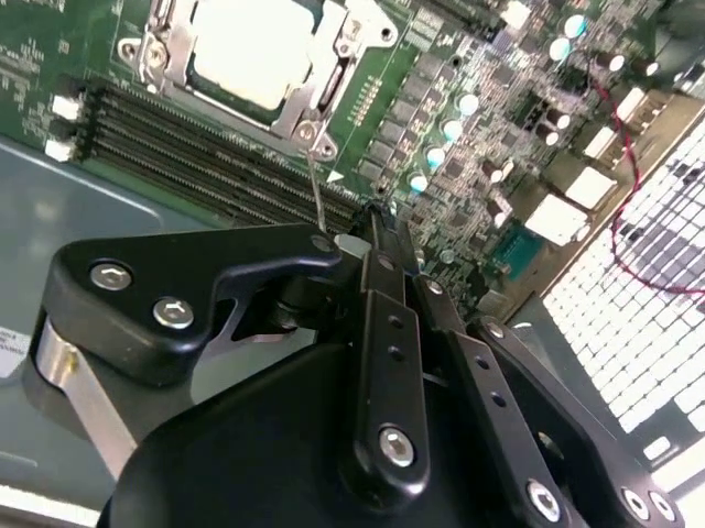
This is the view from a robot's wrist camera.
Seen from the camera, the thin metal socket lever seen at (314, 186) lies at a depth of 0.213 m.
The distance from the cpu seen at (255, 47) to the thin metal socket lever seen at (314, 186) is 0.066 m.
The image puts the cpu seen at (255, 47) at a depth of 0.178 m.
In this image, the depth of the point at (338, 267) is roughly 0.117 m.
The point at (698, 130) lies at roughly 0.163 m from the camera.
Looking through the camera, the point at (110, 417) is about 0.068 m away.
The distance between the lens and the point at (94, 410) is 0.071 m.
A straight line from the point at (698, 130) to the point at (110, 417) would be 0.207 m long.
